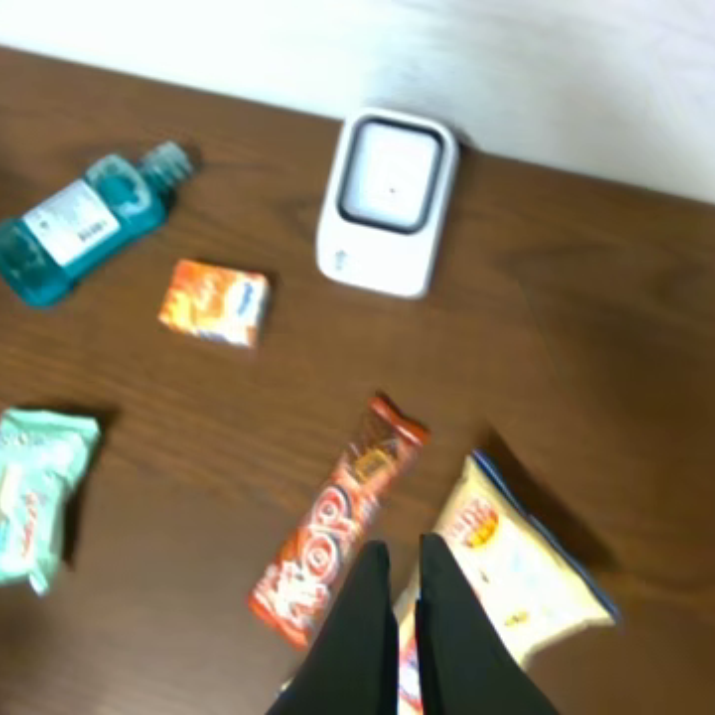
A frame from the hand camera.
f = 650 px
Operator: Given the chip bag at [44, 439], is the bottle at [48, 247] down or up from it in the picture?
Robot: up
Operator: Is the bottle at [48, 247] narrower than a width of 10cm? Reply YES or NO.
Robot: YES
